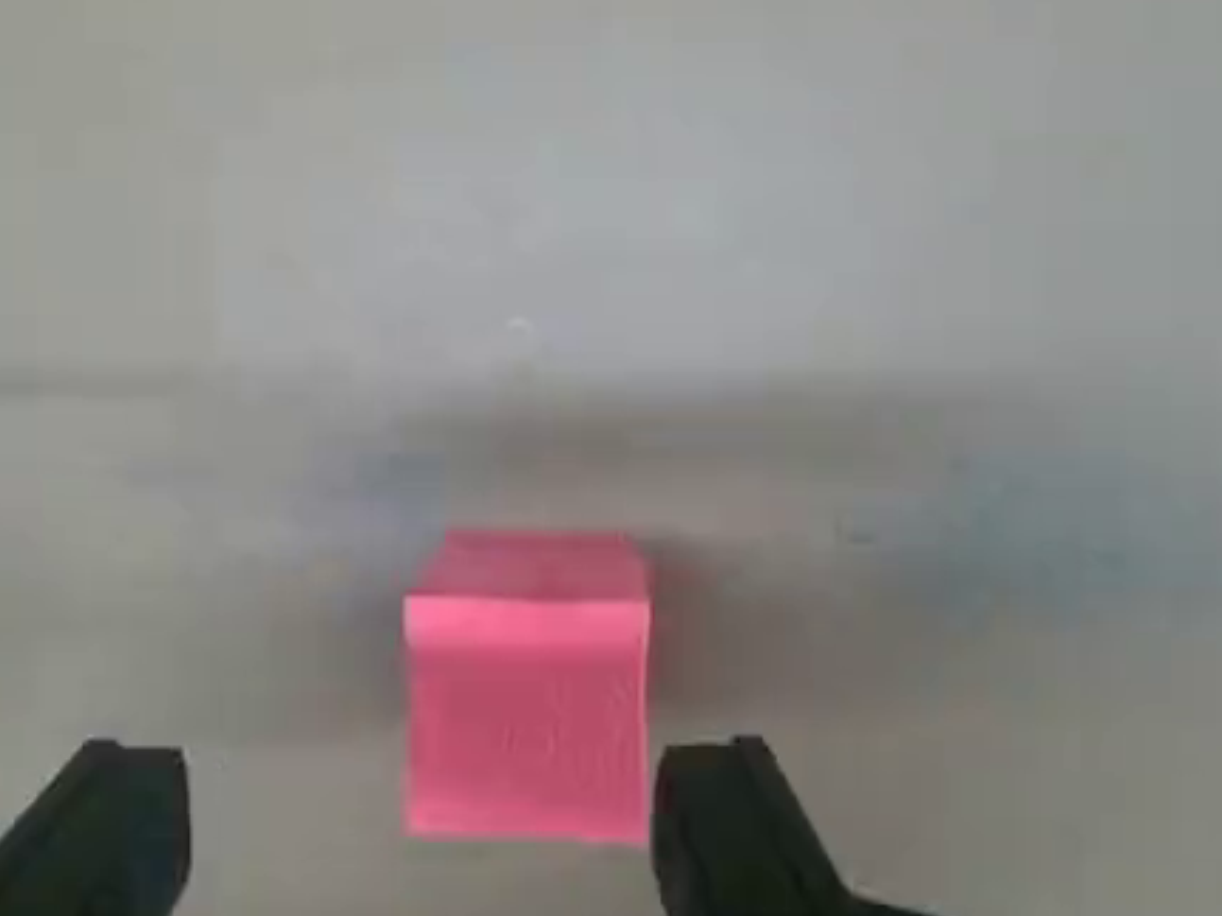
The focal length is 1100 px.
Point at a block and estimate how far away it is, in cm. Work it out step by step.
Position in the image: (531, 684)
Opposite edges: (410, 683), (648, 689)
Span in the image = √((648 − 410)² + (689 − 683)²) = 238 px
Actual span ≈ 5.7 cm
Depth = focal length × actual span ÷ span in the image = 1100 × 5.7 ÷ 238 = 26.3 cm
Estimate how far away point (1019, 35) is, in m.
0.362
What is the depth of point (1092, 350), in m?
0.367
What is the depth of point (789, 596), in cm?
38.2
